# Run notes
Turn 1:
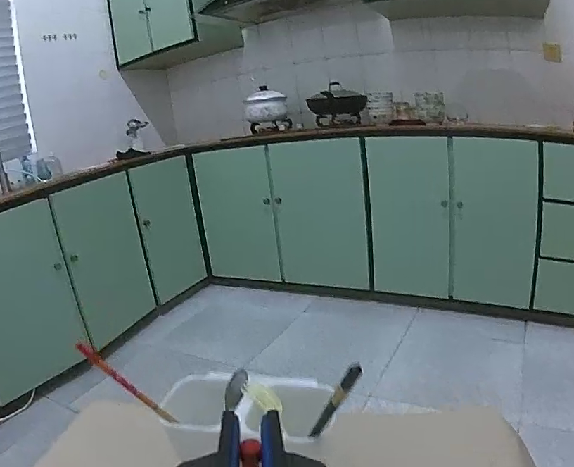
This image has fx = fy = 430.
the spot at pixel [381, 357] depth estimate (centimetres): 149
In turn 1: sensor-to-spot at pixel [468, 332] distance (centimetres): 158
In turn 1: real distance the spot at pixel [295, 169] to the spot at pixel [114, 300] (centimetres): 99
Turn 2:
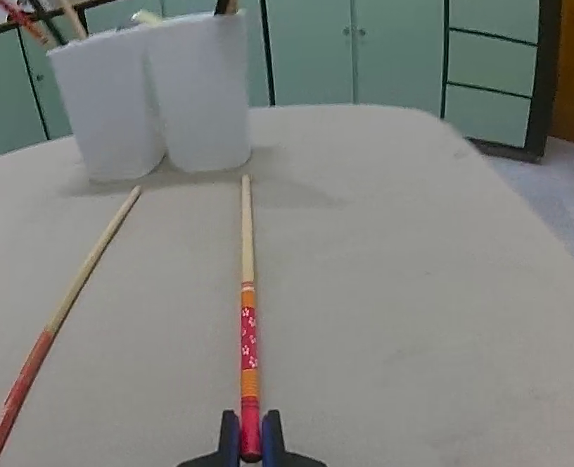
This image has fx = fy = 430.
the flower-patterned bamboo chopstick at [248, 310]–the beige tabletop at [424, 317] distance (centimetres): 8
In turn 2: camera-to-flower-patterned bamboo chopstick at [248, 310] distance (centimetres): 18
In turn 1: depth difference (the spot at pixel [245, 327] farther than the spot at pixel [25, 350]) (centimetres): 48
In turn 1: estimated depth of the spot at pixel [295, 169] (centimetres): 195
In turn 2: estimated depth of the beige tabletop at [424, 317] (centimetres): 18
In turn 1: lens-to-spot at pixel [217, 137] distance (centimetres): 273
